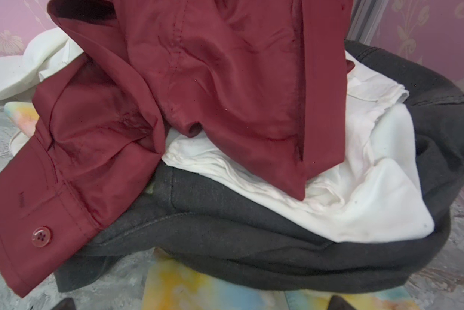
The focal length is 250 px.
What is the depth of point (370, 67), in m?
0.30
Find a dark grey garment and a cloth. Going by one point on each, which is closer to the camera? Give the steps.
Dark grey garment: pixel (231, 238), depth ~ 16.2 cm
Cloth: pixel (196, 43), depth ~ 18.6 cm
Comparison: 16.2 < 18.6
Answer: dark grey garment
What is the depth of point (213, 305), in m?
0.17
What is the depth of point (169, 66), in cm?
19.1
